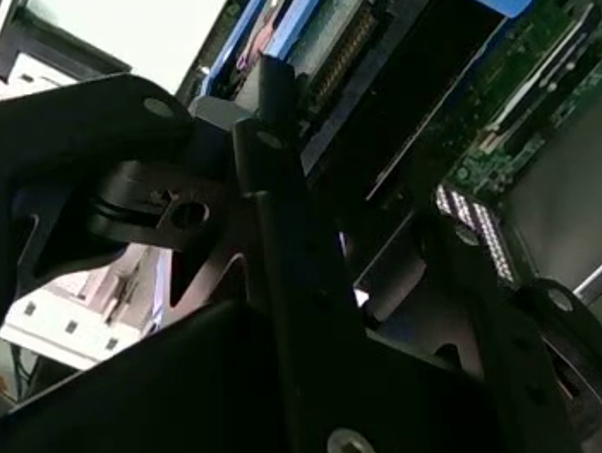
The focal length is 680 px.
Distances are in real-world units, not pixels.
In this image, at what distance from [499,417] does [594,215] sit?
1.162 feet

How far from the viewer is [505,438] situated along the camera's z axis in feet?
0.26

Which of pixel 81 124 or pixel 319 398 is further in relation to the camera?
pixel 81 124

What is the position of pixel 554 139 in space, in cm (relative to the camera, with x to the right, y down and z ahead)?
(17.8, -6.1, 47.8)

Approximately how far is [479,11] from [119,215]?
2.94 inches

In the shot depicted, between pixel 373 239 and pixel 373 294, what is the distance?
0.038 feet

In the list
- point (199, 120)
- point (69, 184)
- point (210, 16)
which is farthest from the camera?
point (210, 16)

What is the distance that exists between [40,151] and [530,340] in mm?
72

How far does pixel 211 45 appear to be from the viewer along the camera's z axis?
29.9 cm

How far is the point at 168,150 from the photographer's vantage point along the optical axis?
0.11 m

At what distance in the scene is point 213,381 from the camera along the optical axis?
2.95 inches

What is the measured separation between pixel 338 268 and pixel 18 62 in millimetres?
248

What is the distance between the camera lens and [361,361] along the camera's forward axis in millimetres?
78

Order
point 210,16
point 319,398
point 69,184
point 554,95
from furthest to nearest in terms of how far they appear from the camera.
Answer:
1. point 554,95
2. point 210,16
3. point 69,184
4. point 319,398

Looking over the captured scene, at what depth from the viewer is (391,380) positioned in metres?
0.09

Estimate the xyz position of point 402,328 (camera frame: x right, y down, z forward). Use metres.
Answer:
(0.018, 0.018, 0.121)

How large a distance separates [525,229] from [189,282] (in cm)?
39.7

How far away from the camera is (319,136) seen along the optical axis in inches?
5.31

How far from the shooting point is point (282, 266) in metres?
0.09

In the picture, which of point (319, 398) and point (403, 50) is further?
point (403, 50)

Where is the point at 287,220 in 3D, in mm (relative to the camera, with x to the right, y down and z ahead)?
(-2, -1, 93)

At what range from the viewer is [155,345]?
0.251 feet

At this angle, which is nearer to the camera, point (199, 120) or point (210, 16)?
point (199, 120)
